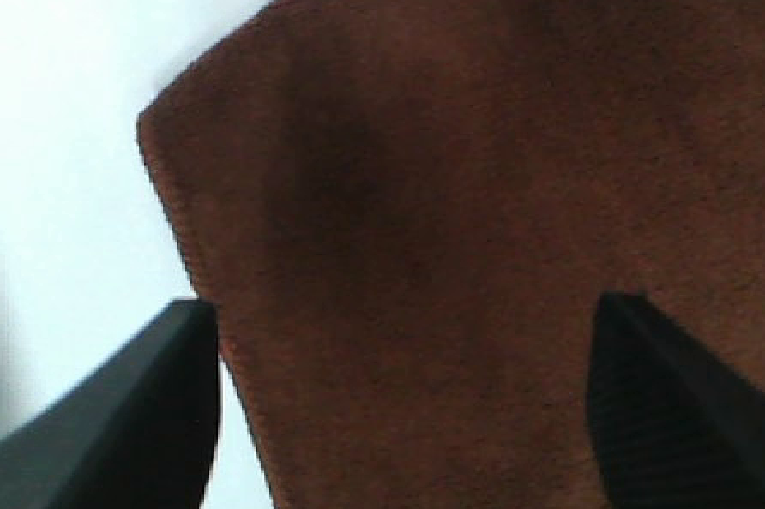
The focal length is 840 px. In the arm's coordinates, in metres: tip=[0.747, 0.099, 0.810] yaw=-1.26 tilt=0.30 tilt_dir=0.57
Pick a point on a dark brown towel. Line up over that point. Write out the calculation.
Dark brown towel: pixel (650, 60)
Where the gripper would land: (420, 244)
Offset right in the image: about 0.052 m
Offset up in the image: about 0.044 m
Image right, in the arm's axes = (cos(yaw), sin(yaw)) = (cos(-1.26), sin(-1.26)) = (0.306, -0.952)
Image up, in the arm's axes = (-sin(yaw), cos(yaw)) = (0.952, 0.306)
Move = offset right * image right + offset up * image up = 0.052 * (0.306, -0.952) + 0.044 * (0.952, 0.306) = (0.058, -0.036) m
Target = tip + move = (0.747, 0.099) + (0.058, -0.036) = (0.805, 0.063) m
Distance to move = sqrt(0.058^2 + (-0.036)^2) = 0.068 m
Lined up already (within 0.02 m)? 0.068 >= 0.02, so no
